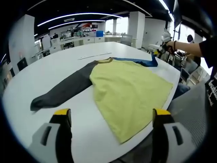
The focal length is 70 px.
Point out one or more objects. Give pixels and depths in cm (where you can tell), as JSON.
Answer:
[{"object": "smooth white table", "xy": [47, 71]}, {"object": "shirt", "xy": [130, 90], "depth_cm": 26.2}]

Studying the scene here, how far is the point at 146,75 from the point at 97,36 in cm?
271.5

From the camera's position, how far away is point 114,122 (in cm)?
16.7

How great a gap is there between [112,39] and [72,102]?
10.942 ft

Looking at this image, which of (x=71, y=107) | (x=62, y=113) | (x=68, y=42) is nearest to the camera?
(x=62, y=113)

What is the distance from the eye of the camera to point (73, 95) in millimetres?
230

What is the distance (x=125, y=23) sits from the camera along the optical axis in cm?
427.6

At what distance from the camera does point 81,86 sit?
0.877 feet

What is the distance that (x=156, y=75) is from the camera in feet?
1.16

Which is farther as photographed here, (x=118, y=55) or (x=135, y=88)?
(x=118, y=55)

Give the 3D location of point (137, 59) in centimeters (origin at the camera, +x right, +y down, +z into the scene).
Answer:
(21.2, -15.8, 52.4)

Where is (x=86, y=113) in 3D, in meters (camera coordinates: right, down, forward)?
(-0.074, 0.100, 0.183)

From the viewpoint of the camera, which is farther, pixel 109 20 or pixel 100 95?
pixel 109 20

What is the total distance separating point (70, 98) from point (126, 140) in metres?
0.22

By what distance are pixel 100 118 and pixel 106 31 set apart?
6.73 m

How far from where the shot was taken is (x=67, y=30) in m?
4.14

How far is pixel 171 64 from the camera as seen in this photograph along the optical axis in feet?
4.86

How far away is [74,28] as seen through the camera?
438.6 centimetres
